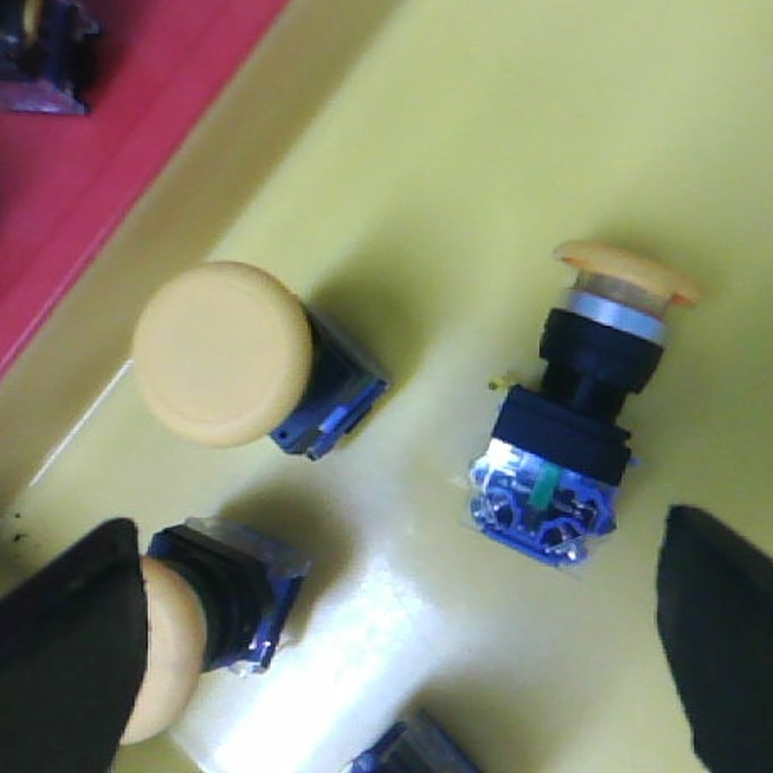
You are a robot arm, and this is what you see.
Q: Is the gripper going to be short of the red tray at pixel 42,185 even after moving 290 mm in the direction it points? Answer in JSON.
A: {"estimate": false}
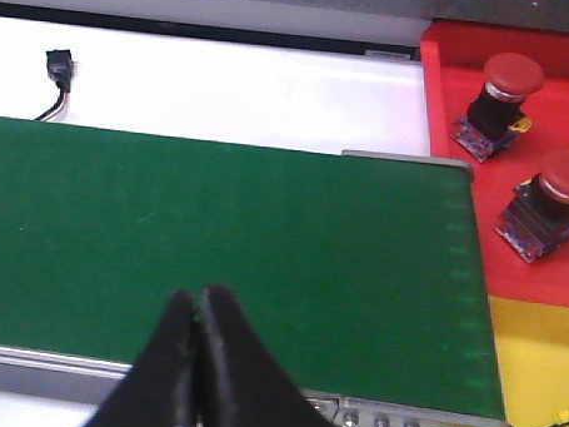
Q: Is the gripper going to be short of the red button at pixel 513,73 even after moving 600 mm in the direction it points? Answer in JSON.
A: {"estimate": false}
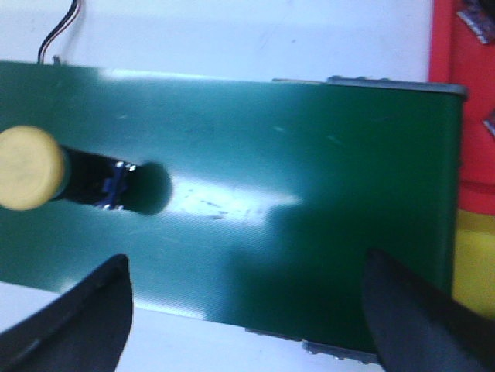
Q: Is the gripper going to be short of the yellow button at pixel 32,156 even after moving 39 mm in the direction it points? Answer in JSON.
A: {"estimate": true}
